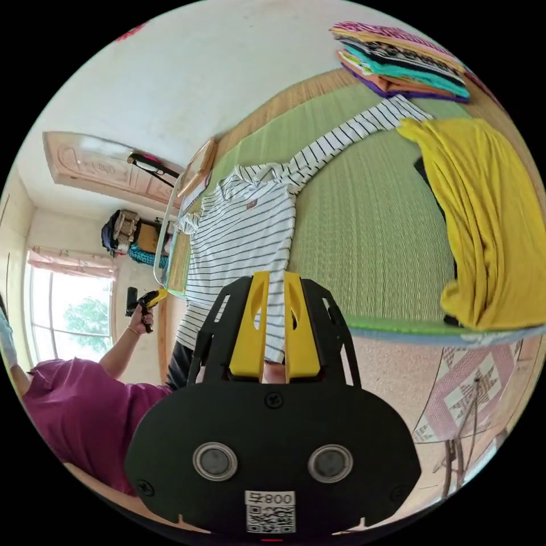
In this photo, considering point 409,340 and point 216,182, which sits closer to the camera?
point 409,340

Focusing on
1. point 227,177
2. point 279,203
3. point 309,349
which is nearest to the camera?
point 309,349

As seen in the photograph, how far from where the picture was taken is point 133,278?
2570 mm

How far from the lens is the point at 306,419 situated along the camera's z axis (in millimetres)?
39

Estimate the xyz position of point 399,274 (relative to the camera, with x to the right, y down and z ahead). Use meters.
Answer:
(0.211, -0.006, 0.221)

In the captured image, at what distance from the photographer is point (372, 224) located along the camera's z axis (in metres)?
0.263

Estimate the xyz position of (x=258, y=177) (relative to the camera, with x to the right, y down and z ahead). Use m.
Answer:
(-0.059, -0.350, 0.484)

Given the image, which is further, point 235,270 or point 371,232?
point 235,270

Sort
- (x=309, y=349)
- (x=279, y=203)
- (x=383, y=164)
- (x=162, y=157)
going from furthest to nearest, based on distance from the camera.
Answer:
1. (x=162, y=157)
2. (x=279, y=203)
3. (x=383, y=164)
4. (x=309, y=349)

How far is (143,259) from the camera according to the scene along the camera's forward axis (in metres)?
2.391

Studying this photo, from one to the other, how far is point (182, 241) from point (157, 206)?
5.897 ft

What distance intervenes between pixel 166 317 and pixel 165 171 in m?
3.067

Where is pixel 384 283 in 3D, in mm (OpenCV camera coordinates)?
(189, 9, 238)

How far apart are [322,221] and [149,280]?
3809mm

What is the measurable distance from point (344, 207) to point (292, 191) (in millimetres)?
159

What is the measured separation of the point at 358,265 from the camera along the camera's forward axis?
27.3cm

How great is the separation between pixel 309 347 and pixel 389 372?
900 millimetres

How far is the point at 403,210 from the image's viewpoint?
0.730 feet

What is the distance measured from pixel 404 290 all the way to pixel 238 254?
0.452 m

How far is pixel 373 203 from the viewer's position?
26.4 centimetres

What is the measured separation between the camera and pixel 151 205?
1.819m

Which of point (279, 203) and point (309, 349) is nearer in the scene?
point (309, 349)

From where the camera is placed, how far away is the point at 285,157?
445 mm
